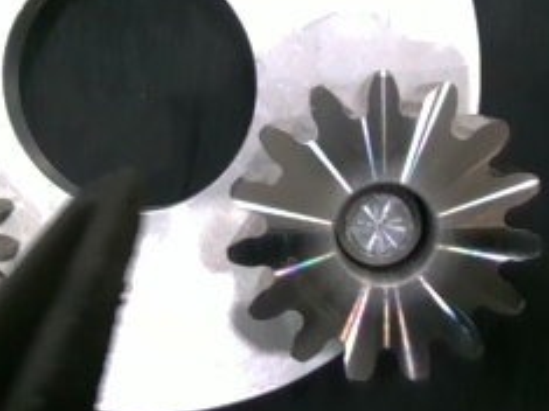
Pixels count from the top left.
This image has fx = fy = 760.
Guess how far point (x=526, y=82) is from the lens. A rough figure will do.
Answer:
Roughly 15 centimeters
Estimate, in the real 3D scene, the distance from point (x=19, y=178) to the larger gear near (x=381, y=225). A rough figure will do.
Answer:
Roughly 8 centimeters
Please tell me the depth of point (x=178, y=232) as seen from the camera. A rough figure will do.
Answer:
Roughly 16 centimeters
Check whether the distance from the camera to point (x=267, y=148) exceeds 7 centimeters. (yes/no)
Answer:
Yes
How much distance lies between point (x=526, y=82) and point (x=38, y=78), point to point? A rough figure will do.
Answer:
Roughly 10 centimeters
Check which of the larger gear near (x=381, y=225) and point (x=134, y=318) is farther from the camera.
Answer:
Point (x=134, y=318)
